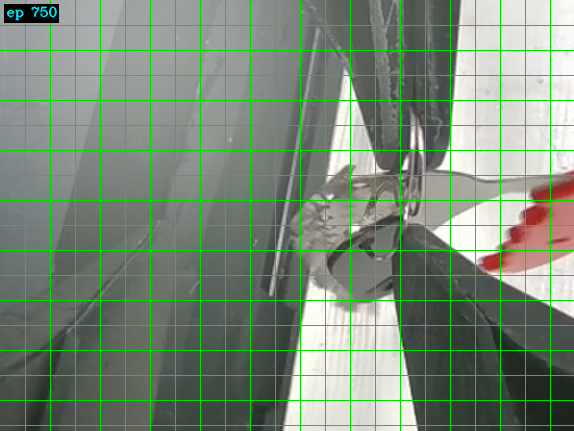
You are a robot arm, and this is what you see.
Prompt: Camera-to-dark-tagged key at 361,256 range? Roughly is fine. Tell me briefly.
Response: About 154 mm from the camera.

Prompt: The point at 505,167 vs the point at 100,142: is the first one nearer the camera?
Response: Yes

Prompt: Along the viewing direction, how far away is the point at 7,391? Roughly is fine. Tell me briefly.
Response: 66 mm, roughly.

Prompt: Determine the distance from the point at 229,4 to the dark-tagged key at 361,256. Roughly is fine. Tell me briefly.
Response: Roughly 297 mm.

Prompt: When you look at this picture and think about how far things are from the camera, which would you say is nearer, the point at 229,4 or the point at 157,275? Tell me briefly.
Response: The point at 157,275, it seems.

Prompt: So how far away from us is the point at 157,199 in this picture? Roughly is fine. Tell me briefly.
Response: Maybe 390 mm.

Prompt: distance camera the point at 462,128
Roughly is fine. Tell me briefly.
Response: About 349 mm.

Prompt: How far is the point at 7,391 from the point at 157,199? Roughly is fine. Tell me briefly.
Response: approx 329 mm

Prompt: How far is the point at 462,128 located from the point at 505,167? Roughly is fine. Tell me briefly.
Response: Somewhere around 31 mm.

